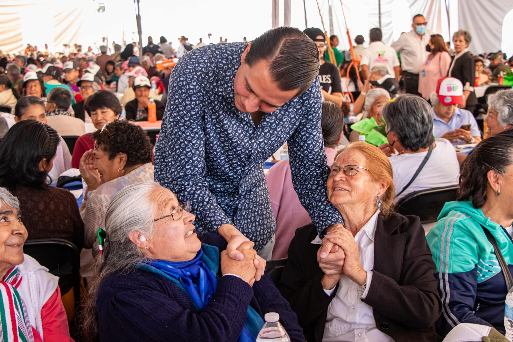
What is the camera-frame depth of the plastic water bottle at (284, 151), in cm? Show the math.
Edges: (283, 144), (284, 159)
Physical size across the line of sight ≈ 13.2 cm
Size in the image = √((284 − 283)² + (159 − 144)²) = 15 px
Focal length ≈ 430 px
Depth = focal length × physical size / size in the image = 430 × 13.2 / 15 = 378.4 cm
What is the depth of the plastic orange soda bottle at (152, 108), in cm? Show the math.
Edges: (151, 97), (152, 122)
Physical size across the line of sight ≈ 33.2 cm
Size in the image = √((152 − 151)² + (122 − 97)²) = 25 px
Depth = focal length × physical size / size in the image = 430 × 33.2 / 25 = 571.0 cm
